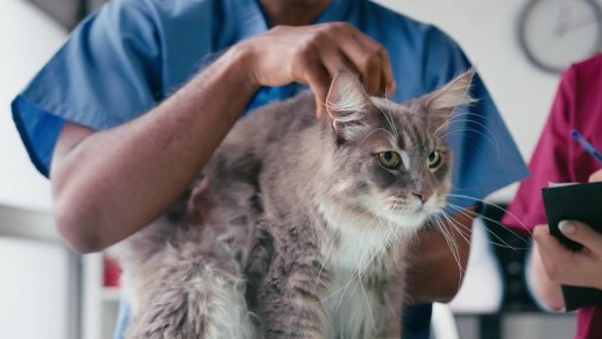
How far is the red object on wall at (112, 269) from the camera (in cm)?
329.3
